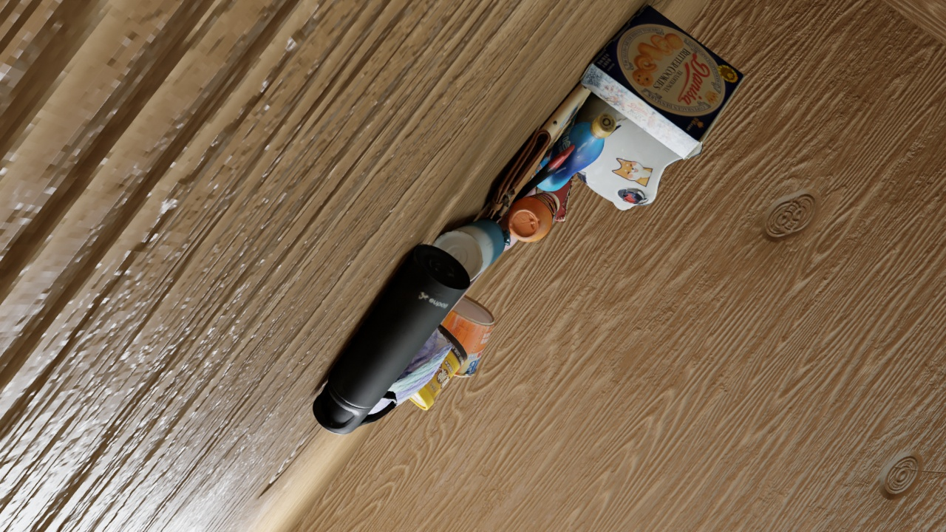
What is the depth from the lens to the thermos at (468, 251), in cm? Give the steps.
Edge pixels: (494, 221), (456, 260)
Actual size across the line of sight ≈ 7.1 cm
Apparent size = √((494 − 456)² + (260 − 221)²) = 54 px
Focal length ≈ 680 px
Distance from the camera = focal length × actual size / apparent size = 680 × 7.1 / 54 = 89.4 cm
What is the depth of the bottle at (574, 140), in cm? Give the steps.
Edge pixels: (611, 114), (538, 191)
Actual size across the line of sight ≈ 16.4 cm
Apparent size = √((611 − 538)² + (191 − 114)²) = 106 px
Distance from the camera = focal length × actual size / apparent size = 680 × 16.4 / 106 = 105.2 cm
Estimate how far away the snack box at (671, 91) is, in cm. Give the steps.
Edge pixels: (610, 40), (717, 119)
Actual size across the line of sight ≈ 18.7 cm
Apparent size = √((717 − 610)² + (119 − 40)²) = 133 px
Distance from the camera = focal length × actual size / apparent size = 680 × 18.7 / 133 = 95.6 cm
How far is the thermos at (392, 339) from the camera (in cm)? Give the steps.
Edge pixels: (446, 253), (334, 432)
Actual size across the line of sight ≈ 23.4 cm
Apparent size = √((446 − 334)² + (432 − 253)²) = 211 px
Distance from the camera = focal length × actual size / apparent size = 680 × 23.4 / 211 = 75.4 cm
